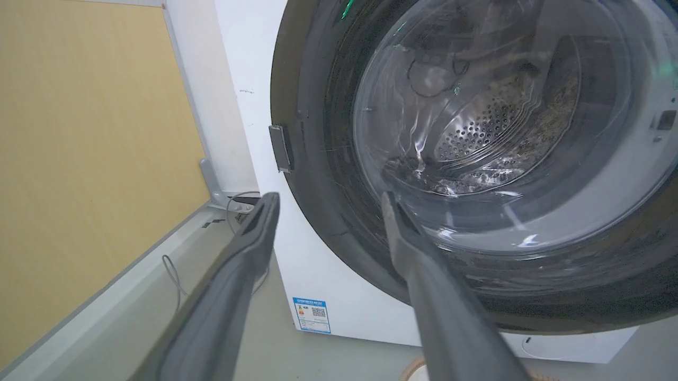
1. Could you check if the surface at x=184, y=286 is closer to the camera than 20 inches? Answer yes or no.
no
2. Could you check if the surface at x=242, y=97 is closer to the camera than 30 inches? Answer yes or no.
yes
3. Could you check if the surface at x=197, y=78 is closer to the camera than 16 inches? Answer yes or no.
no
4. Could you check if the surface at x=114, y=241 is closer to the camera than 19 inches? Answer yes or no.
no
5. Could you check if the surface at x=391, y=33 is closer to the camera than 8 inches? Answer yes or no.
no
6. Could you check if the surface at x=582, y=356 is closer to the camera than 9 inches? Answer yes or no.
no
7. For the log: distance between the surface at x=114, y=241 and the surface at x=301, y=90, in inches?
30.2 inches
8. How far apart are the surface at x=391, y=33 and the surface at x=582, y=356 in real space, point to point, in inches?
25.1 inches
